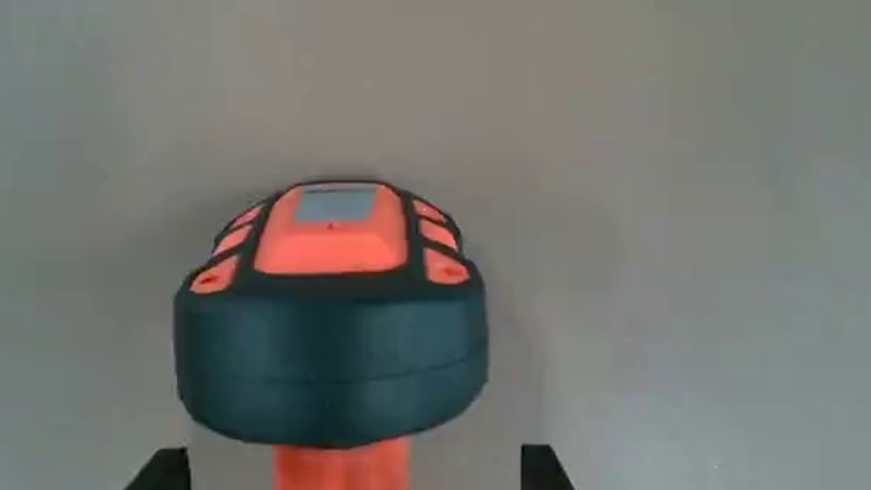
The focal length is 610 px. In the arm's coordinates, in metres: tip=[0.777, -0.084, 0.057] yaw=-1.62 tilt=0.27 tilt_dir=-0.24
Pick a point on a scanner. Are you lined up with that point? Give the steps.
Scanner: pixel (331, 320)
Going straight down, the gripper lands at: (360, 457)
Error right in the image: about -0.006 m
Error up in the image: about 0.034 m
Image right, in the arm's axes = (cos(yaw), sin(yaw)) = (cos(-1.62), sin(-1.62)) = (-0.049, -0.999)
Image up, in the arm's axes = (-sin(yaw), cos(yaw)) = (0.999, -0.049)
Move = error right * image right + error up * image up = -0.006 * (-0.049, -0.999) + 0.034 * (0.999, -0.049) = (0.034, 0.004) m
Target = tip + move = (0.777, -0.084) + (0.034, 0.004) = (0.811, -0.080) m
Length of the move = sqrt(0.034^2 + 0.004^2) = 0.034 m
Lined up (within 0.02 m)? 0.034 >= 0.02, so no
